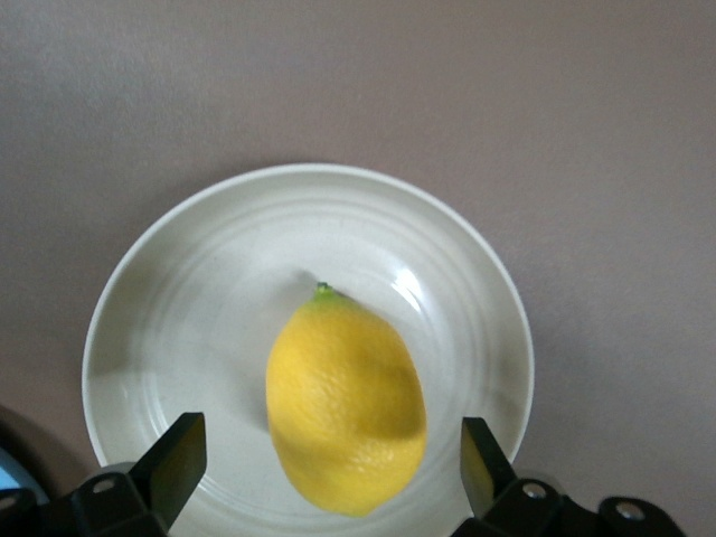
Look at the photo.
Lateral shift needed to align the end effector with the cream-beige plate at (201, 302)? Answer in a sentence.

The left/right gap between the gripper fingers and the cream-beige plate at (201, 302) measures 62 mm to the left.

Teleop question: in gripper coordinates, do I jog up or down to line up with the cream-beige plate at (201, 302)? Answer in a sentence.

For pointing at the cream-beige plate at (201, 302), the required vertical shift in the gripper's own frame is up.

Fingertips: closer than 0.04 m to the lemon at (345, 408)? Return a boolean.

true

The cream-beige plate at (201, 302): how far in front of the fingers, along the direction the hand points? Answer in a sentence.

Ignoring sideways offset, the cream-beige plate at (201, 302) is ahead of the fingertips along the gripper's pointing direction by 36 mm.

